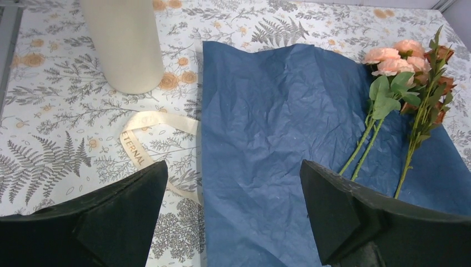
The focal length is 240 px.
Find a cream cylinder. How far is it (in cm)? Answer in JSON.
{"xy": [120, 19], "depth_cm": 28.4}
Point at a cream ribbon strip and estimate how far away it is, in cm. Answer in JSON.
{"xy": [146, 119], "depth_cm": 37.8}
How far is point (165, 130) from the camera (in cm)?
39.7
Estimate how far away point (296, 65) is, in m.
0.448
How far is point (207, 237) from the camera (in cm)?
32.2
